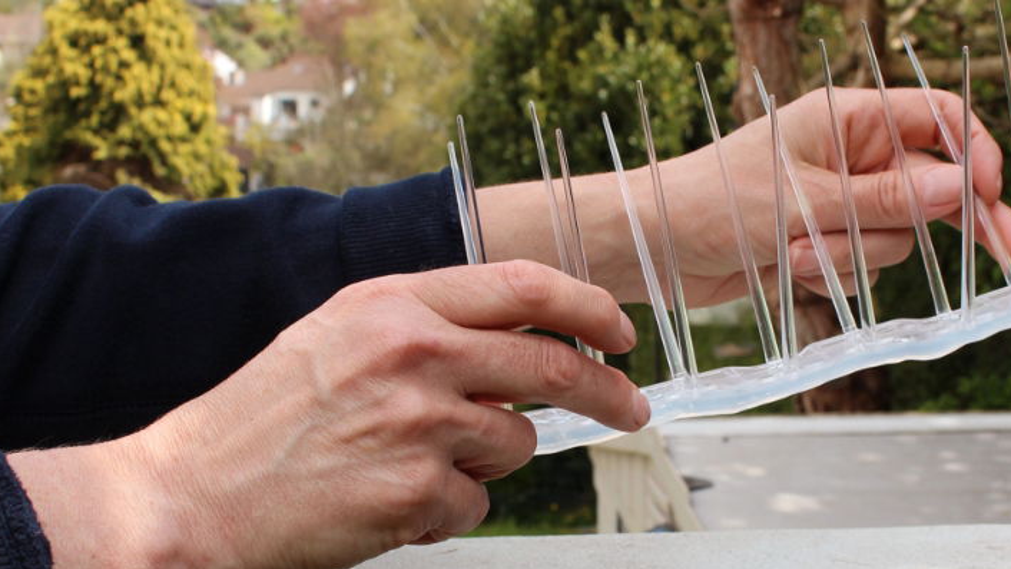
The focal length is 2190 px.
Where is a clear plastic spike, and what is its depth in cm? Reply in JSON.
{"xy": [738, 227], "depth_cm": 81.1}
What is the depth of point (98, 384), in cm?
81.9
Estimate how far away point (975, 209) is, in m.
0.840
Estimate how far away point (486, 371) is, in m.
0.671
